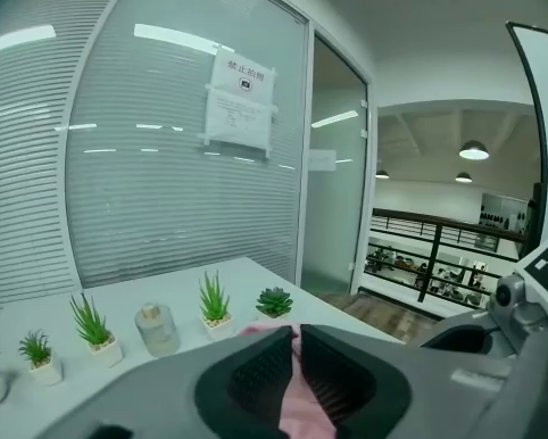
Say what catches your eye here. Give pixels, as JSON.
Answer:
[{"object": "cloth", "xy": [302, 411]}]

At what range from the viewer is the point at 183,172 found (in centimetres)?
63.9

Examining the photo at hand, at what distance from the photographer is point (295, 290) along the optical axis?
0.466 meters

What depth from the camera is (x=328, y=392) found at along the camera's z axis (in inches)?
2.42

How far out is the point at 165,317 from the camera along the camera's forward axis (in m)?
0.239

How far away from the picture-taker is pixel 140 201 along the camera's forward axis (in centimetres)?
55.4

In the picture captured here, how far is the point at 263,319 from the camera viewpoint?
30.0cm

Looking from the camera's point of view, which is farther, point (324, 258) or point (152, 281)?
point (324, 258)

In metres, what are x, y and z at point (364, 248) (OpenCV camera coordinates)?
(0.957, 0.292, 1.650)

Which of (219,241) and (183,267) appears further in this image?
(219,241)

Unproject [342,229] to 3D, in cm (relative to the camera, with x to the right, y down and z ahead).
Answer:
(68.0, 8.6, 161.6)

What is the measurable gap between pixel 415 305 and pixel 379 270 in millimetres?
771

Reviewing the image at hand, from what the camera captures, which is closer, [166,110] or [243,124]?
[166,110]

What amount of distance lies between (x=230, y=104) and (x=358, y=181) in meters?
1.380

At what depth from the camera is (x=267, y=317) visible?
290 millimetres

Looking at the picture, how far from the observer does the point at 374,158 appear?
1.557m

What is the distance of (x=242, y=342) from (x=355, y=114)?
6.491 feet

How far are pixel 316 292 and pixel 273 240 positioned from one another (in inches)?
39.99
